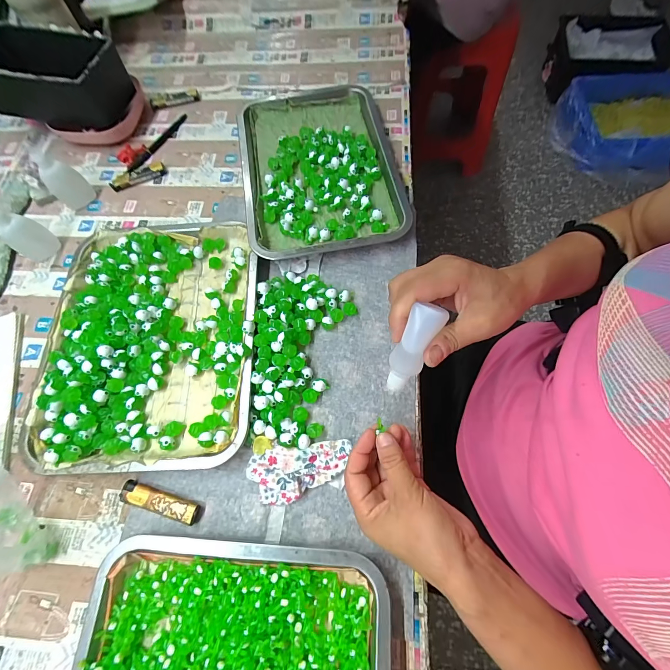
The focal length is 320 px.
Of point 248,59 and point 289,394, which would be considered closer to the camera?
point 289,394

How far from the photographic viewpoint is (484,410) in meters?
0.366

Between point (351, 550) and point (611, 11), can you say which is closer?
point (351, 550)

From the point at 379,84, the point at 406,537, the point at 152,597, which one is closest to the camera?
the point at 406,537

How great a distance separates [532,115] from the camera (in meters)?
1.213

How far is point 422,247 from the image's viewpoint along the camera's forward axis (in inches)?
46.11

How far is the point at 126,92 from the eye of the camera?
48.7 cm

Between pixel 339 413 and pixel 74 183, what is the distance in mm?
485

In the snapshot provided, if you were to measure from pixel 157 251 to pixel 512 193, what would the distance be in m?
1.218

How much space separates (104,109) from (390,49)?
43.0 cm

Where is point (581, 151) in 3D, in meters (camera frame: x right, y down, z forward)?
(0.875, -0.650, 1.137)

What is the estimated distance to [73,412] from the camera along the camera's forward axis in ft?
1.098

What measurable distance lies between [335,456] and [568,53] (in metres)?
1.643

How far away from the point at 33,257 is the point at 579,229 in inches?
26.09

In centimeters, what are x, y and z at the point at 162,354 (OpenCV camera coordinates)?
(-19.9, 2.3, 37.0)

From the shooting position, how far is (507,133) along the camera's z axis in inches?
47.27

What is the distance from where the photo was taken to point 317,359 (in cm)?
37.3

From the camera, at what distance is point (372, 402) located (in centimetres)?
35.0

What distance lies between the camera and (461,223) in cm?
113.9

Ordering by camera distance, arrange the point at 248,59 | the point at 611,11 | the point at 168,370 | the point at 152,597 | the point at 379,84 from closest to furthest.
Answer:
1. the point at 152,597
2. the point at 168,370
3. the point at 379,84
4. the point at 248,59
5. the point at 611,11

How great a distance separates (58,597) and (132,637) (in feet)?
0.295

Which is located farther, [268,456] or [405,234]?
[405,234]

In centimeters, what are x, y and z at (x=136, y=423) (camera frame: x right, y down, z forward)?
(-21.4, 9.5, 34.5)
